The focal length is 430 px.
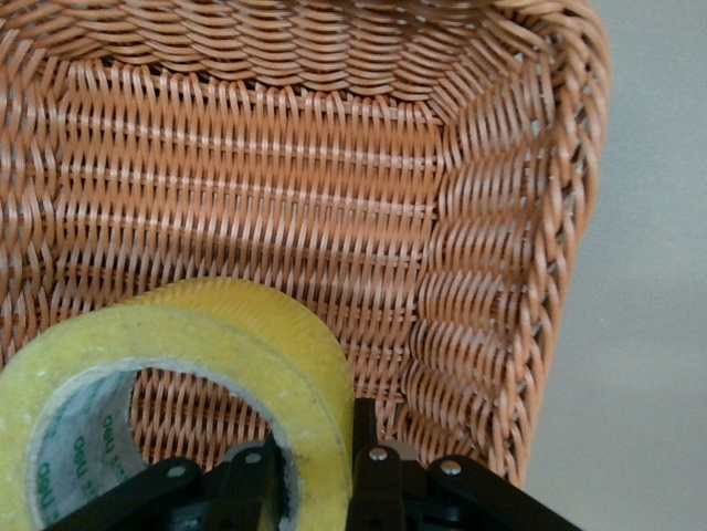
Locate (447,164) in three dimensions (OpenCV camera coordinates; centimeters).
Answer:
(4.1, -4.6, 19.1)

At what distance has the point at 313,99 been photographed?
19.0 centimetres

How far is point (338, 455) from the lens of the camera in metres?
0.119

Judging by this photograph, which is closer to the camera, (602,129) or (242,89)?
(602,129)

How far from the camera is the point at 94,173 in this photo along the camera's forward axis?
0.191 m

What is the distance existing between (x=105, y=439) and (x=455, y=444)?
0.439ft

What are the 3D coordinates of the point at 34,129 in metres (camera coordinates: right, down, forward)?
(-0.138, -0.059, 0.182)

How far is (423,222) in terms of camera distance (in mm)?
198

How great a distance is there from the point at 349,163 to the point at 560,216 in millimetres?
94

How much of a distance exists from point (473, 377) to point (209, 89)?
0.543ft

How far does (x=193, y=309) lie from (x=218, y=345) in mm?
12

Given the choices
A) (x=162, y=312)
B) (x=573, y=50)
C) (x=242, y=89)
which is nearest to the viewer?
(x=162, y=312)

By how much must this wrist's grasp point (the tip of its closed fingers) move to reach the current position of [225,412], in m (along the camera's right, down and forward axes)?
(-0.054, 0.012, 0.047)

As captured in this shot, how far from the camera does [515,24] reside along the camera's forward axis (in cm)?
14.2

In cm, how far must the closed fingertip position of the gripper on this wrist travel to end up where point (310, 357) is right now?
4.8

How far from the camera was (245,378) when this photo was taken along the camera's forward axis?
11.6cm

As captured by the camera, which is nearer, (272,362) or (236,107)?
(272,362)

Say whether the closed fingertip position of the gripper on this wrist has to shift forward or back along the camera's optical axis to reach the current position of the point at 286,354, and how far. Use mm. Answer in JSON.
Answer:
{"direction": "back", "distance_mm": 45}

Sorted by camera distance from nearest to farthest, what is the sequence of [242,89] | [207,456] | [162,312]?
[162,312] < [242,89] < [207,456]

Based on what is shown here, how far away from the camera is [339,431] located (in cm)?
12.0

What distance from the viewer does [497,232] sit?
16.1 cm

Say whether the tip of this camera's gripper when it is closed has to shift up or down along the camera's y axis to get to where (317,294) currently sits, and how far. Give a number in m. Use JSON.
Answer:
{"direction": "up", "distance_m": 0.047}

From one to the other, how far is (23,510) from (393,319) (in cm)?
14.8

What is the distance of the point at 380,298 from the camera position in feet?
0.664

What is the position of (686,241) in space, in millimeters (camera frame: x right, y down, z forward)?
(162, -13, 208)

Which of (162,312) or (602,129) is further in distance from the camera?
(602,129)

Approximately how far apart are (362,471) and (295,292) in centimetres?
10.7
